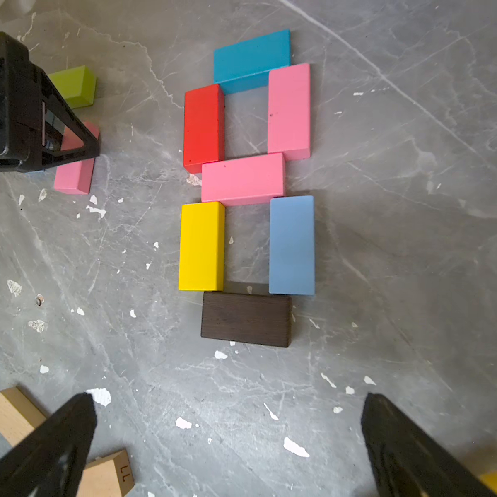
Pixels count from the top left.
<question>Tell me which is closer to the gripper's fingertips, the red block at pixel column 203, row 100 or the dark brown wooden block at pixel column 240, row 318.</question>
<answer>The dark brown wooden block.</answer>
<question>left or right: which way does the red block at pixel column 203, row 100 go to reach the pink side block at pixel column 289, row 80?</question>
<answer>Right.</answer>
<question>Ignoring horizontal offset, is the pink side block at pixel column 289, row 80 down or up from the dark brown wooden block at pixel column 240, row 318 in the frame?</question>
<answer>Up.</answer>
